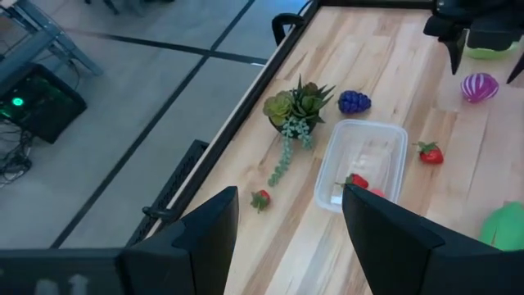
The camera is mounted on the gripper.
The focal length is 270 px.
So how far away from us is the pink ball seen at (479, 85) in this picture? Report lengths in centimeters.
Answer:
The depth is 45 centimeters.
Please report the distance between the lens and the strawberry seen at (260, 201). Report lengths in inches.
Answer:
Somewhere near 19 inches.
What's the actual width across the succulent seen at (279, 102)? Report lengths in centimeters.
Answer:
About 6 centimeters.
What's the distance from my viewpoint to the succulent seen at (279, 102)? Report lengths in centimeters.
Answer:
It's 51 centimeters away.
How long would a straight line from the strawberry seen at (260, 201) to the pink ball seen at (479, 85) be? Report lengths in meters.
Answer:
That's roughly 0.43 meters.
